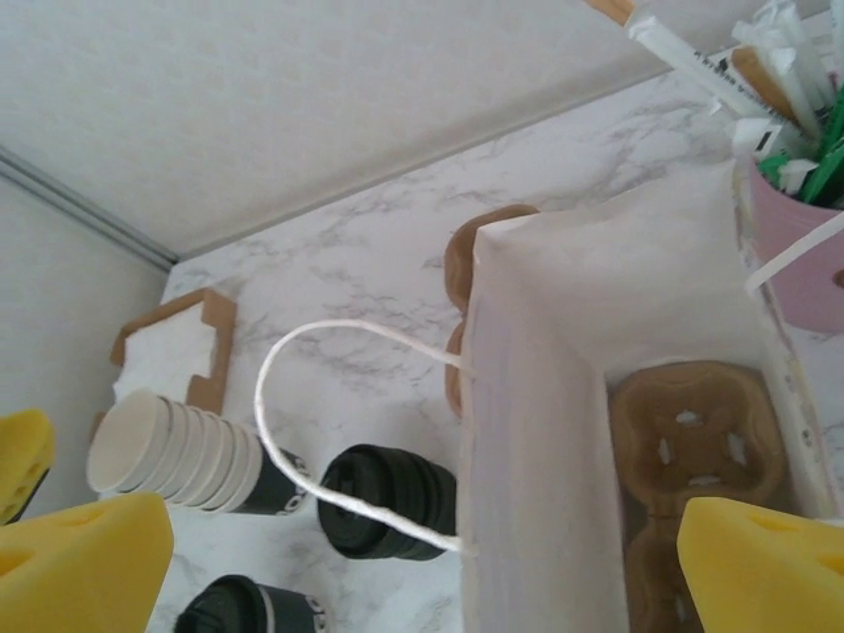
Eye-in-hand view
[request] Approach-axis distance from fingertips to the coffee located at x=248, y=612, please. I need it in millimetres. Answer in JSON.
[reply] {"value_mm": 202}
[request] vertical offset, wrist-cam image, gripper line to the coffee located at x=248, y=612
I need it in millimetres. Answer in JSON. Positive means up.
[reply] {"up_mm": -306}
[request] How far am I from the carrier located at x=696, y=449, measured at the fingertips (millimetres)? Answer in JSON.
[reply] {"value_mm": 367}
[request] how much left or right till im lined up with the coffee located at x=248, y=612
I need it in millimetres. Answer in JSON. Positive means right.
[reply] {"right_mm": -139}
